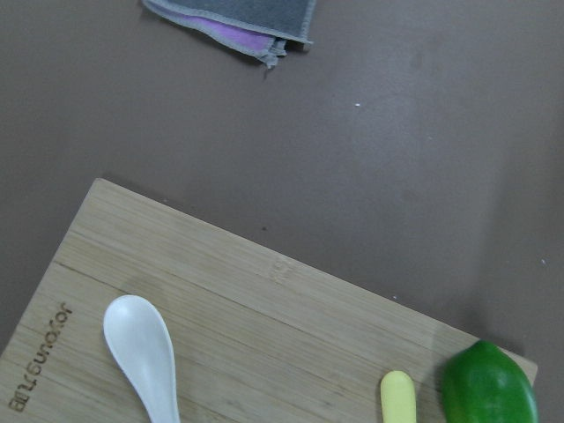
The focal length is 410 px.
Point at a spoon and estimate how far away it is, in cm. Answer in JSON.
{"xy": [137, 338], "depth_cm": 25.2}
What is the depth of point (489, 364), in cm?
23.5
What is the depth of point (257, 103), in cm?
31.8
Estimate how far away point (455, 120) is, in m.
0.325
